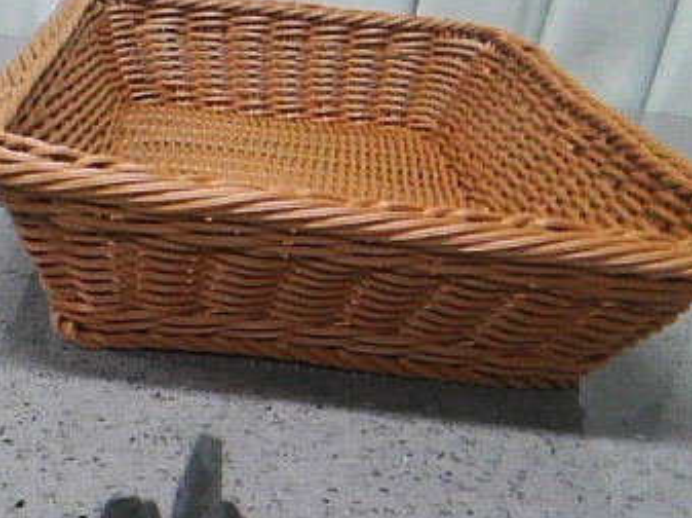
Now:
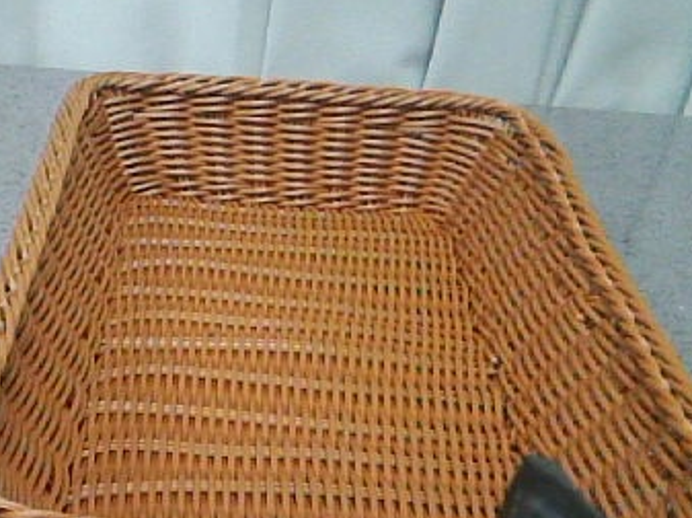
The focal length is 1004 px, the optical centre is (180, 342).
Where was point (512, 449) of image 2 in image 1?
hidden
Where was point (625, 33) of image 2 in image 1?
[588, 28]
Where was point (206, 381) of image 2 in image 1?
hidden
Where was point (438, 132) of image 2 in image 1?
[424, 54]
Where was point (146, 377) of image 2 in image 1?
hidden
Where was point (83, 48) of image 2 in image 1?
hidden
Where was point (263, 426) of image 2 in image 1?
hidden
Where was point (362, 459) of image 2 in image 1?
hidden
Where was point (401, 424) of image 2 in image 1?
hidden
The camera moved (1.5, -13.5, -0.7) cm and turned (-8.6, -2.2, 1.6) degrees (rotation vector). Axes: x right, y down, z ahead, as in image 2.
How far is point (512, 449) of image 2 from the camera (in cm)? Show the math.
Same point in image 1: hidden, so can't triangulate
Depth by eye ≈ 39.5 cm
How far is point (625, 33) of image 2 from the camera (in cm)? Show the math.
Same point in image 1: (588, 28)
Lens distortion: small
With the camera's turn undone = (588, 28) rotated by (8.6, 2.2, -1.6) degrees = (649, -167)
Shift in y = -167 − 33 = -200 px
Pixels from centre = -167 − 342 = -509 px
Depth = (focal length × move down − pixels from centre × move ahead) ÷ shift = (1004 × (-13.5) − (-509) × (-0.7)) ÷ (-200) = (-13554 − 356.3) ÷ (-200) = -13910.3 ÷ (-200) = 69.6 cm
